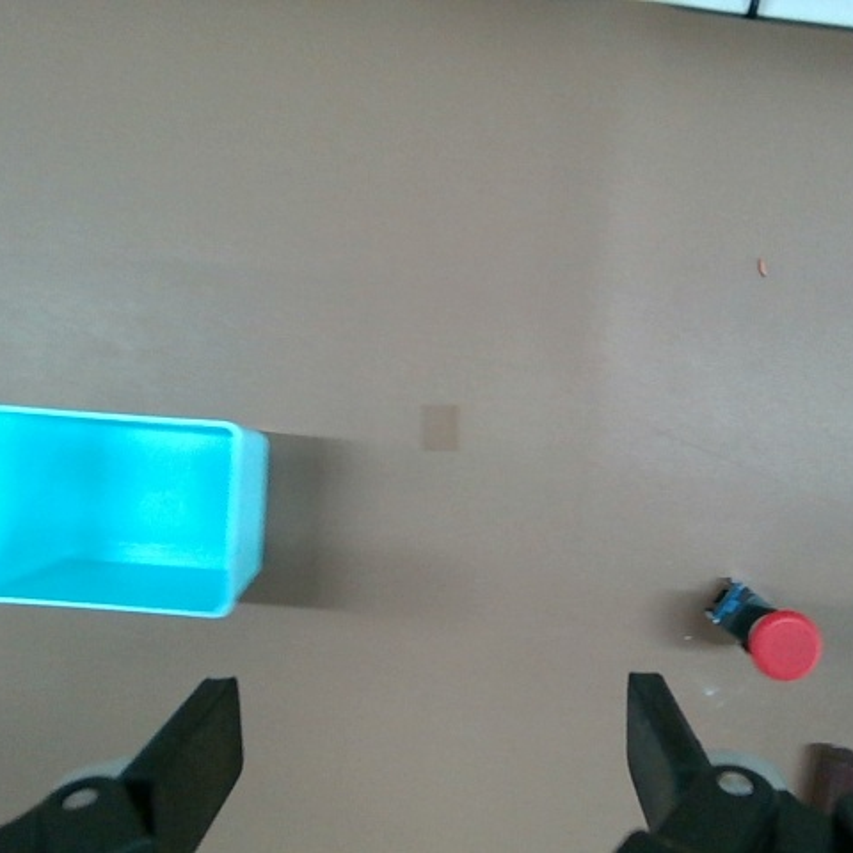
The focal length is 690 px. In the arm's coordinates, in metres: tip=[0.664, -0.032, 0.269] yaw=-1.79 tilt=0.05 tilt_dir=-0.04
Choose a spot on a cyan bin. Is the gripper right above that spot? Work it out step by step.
Cyan bin: at (103, 510)
Going straight down, the gripper lands at: (469, 515)
Offset right in the image: about -0.238 m
Offset up in the image: about 0.005 m
Image right, in the arm's axes = (cos(yaw), sin(yaw)) = (cos(-1.79), sin(-1.79)) = (-0.217, -0.976)
Image up, in the arm's axes = (-sin(yaw), cos(yaw)) = (0.976, -0.217)
Move = offset right * image right + offset up * image up = -0.238 * (-0.217, -0.976) + 0.005 * (0.976, -0.217) = (0.057, 0.231) m
Target = tip + move = (0.664, -0.032) + (0.057, 0.231) = (0.721, 0.199) m
Length of the move = sqrt(0.057^2 + 0.231^2) = 0.238 m
Lined up (within 0.02 m)? 0.238 >= 0.02, so no
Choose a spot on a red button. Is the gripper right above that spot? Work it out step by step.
Red button: at (773, 640)
Going straight down, the gripper lands at: (469, 515)
Offset right in the image: about 0.164 m
Offset up in the image: about -0.059 m
Image right, in the arm's axes = (cos(yaw), sin(yaw)) = (cos(-1.79), sin(-1.79)) = (-0.217, -0.976)
Image up, in the arm's axes = (-sin(yaw), cos(yaw)) = (0.976, -0.217)
Move = offset right * image right + offset up * image up = 0.164 * (-0.217, -0.976) + (-0.059) * (0.976, -0.217) = (-0.093, -0.147) m
Target = tip + move = (0.664, -0.032) + (-0.093, -0.147) = (0.571, -0.179) m
Length of the move = sqrt((-0.093)^2 + (-0.147)^2) = 0.174 m
Lined up (within 0.02 m)? 0.174 >= 0.02, so no
